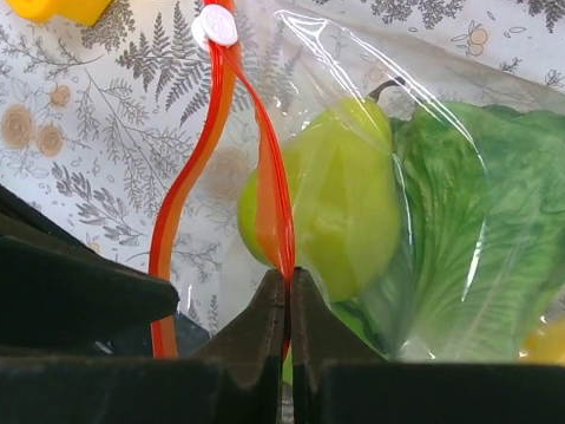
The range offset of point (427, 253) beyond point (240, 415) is 5.7 inches.
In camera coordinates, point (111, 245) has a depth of 15.2 inches.
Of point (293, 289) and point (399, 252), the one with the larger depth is point (399, 252).
